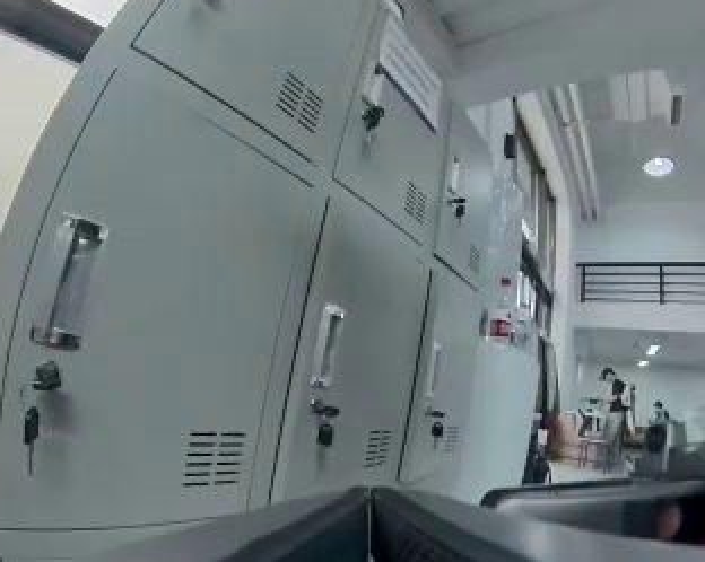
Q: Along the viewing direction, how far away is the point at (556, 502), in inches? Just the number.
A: 4.7
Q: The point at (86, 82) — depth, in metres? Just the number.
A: 0.246
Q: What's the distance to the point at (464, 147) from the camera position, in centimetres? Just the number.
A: 82.5
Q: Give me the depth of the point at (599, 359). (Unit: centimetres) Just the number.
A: 457.2
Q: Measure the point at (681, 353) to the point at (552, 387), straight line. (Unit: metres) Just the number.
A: 3.678
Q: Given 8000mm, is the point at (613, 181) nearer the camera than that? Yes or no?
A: Yes
